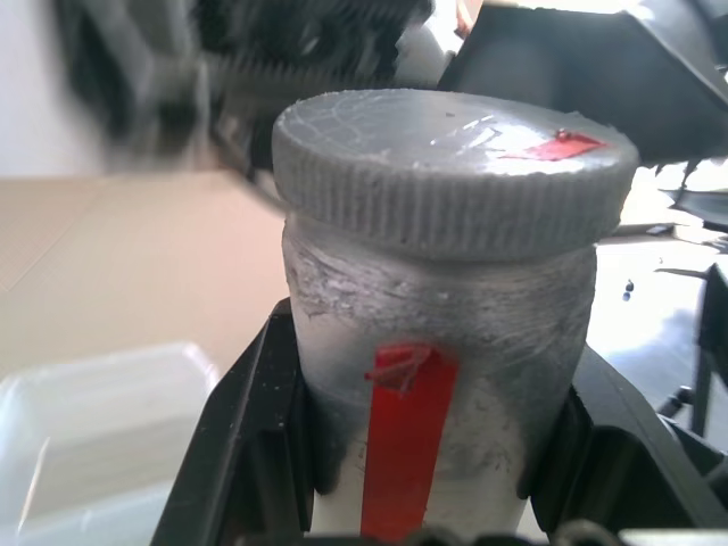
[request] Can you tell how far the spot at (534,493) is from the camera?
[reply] 7.2 cm
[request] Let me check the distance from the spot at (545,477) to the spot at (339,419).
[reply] 3.4 cm
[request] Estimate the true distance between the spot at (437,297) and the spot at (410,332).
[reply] 0.5 cm
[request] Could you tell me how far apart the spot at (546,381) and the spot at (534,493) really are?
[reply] 2.5 cm
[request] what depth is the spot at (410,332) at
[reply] 5.5 cm
